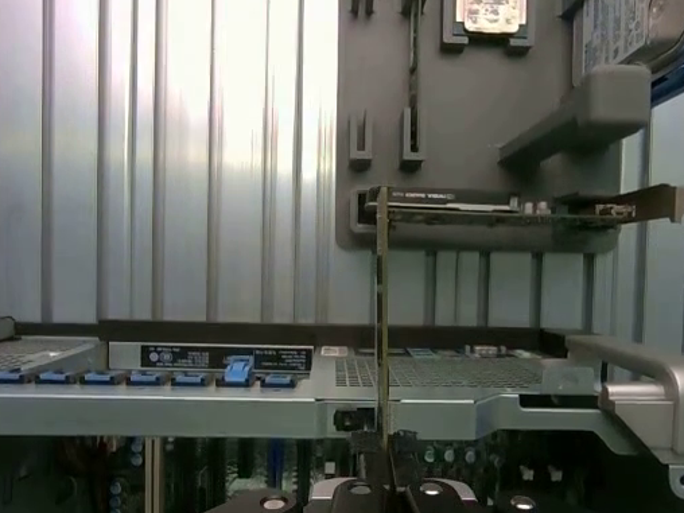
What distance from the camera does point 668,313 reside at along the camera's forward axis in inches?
15.36

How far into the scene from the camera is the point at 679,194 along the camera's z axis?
26.4cm

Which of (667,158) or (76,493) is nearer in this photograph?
(76,493)

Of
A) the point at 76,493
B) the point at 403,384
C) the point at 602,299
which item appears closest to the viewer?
the point at 403,384

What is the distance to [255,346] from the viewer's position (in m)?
0.37

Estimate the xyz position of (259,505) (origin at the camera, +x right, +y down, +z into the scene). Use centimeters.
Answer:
(-1.6, 4.7, 9.7)

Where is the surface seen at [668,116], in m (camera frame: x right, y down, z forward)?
(0.246, -0.105, 0.396)

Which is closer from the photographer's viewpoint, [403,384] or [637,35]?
[403,384]

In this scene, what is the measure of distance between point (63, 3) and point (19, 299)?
21.3 cm

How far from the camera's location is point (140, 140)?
38.6cm

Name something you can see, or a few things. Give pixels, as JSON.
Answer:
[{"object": "ram", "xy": [384, 307]}]

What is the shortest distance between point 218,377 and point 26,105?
0.898 feet

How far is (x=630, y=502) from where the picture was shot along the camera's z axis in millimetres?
291

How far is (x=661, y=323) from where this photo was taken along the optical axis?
0.39m

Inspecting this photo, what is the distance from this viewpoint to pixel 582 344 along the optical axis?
311 millimetres

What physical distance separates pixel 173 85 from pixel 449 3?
0.662 ft

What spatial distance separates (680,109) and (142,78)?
39.8 cm

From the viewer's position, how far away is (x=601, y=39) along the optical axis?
33.2cm
